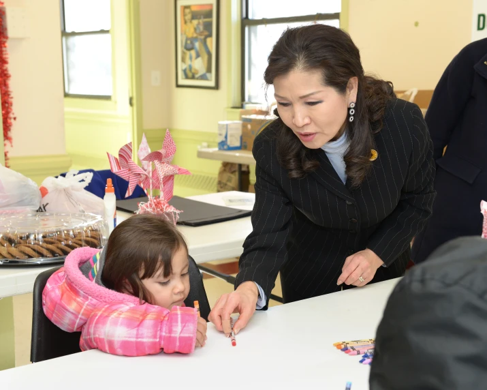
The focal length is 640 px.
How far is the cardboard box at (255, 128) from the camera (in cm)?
463.7
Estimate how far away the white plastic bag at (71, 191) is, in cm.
225.2
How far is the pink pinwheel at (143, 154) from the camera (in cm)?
208.3
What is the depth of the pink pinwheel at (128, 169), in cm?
207.8
